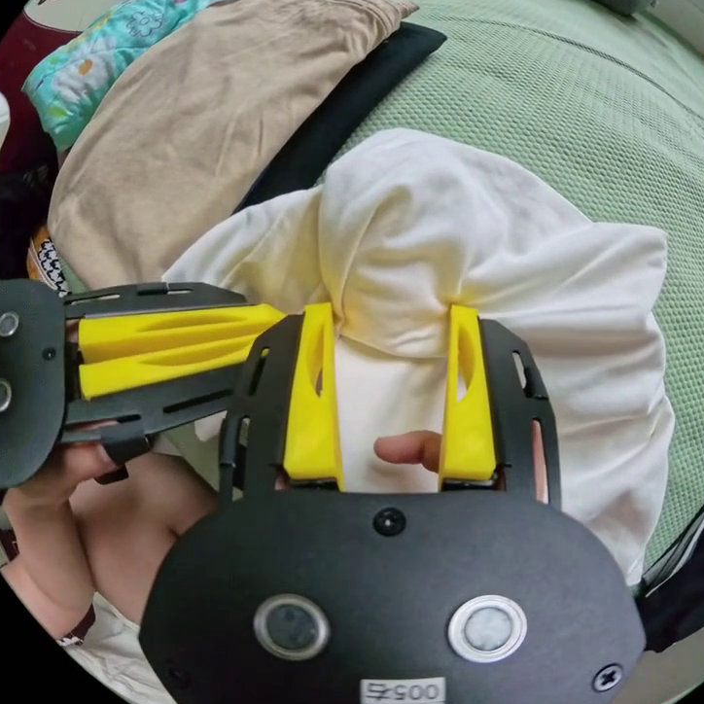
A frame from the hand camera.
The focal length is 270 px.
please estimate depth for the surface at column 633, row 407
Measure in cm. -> 12.8 centimeters
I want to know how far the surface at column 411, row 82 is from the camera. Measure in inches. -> 7.9 inches
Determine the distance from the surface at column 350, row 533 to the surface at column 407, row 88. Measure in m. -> 0.357 meters
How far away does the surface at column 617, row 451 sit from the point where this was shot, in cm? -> 14.0 centimeters
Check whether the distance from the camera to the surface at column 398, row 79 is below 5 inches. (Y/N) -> N
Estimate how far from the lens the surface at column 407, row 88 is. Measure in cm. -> 20.1 centimeters
